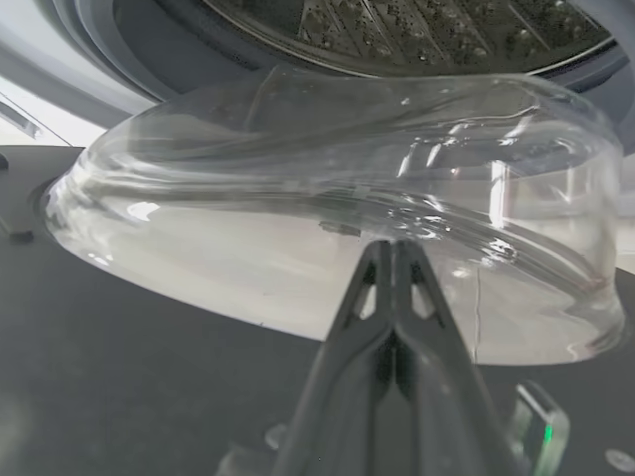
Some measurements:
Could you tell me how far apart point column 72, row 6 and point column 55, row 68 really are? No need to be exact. 4 inches
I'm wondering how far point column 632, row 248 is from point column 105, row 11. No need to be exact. 19 inches
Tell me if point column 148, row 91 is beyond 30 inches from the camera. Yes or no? no
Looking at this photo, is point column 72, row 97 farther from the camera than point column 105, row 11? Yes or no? yes
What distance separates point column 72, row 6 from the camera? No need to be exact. 10 inches
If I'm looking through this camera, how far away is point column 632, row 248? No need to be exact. 18 inches
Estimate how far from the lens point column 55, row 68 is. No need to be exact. 13 inches
